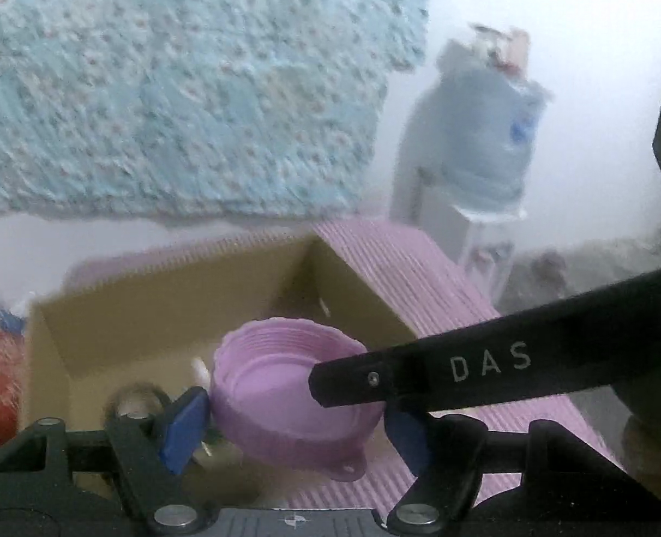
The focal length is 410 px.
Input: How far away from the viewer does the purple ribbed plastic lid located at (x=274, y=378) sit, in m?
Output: 0.146 m.
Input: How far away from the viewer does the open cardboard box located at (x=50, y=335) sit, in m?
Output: 0.322 m.
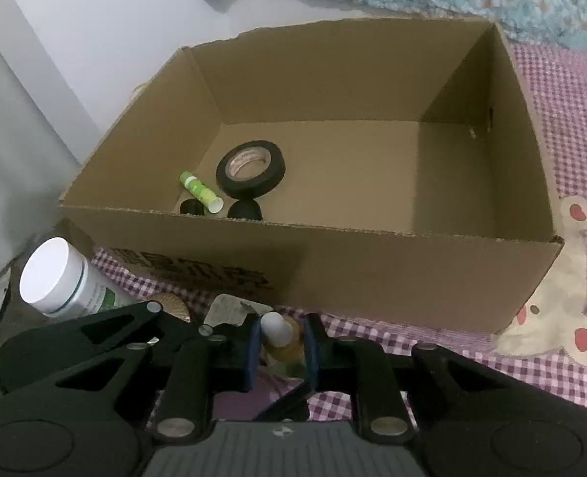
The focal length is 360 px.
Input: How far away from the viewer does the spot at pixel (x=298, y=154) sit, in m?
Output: 0.349 m.
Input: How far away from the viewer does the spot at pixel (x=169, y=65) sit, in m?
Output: 0.321 m.
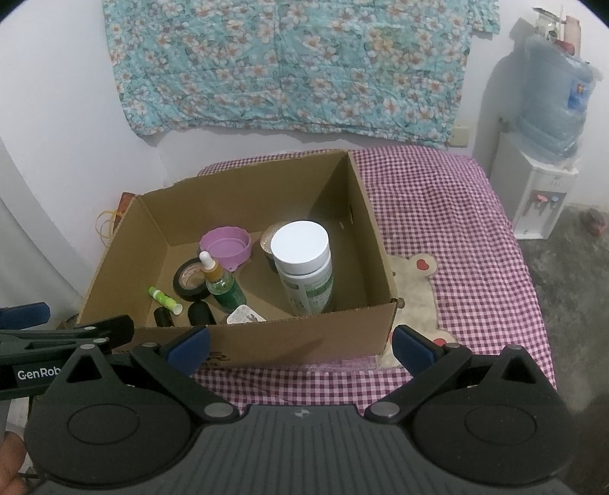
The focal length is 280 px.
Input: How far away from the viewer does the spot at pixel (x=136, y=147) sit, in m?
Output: 0.917 m.
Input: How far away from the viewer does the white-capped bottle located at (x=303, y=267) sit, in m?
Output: 0.244 m.
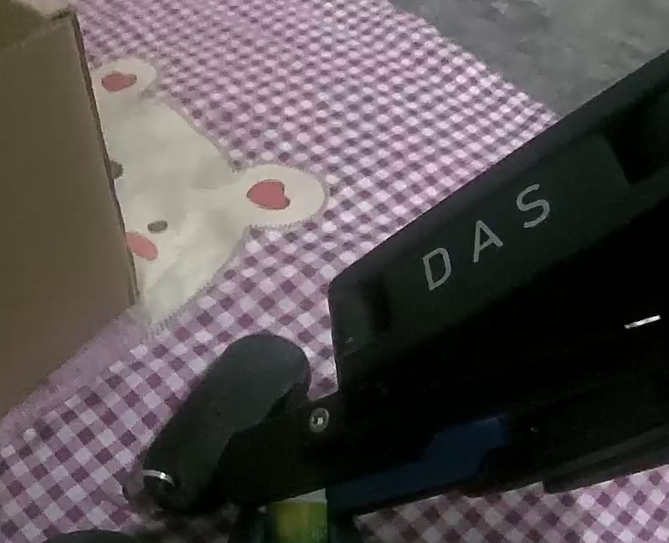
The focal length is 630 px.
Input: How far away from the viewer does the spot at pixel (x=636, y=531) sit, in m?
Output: 0.151 m.
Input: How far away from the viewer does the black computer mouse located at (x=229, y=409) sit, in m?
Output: 0.154 m.
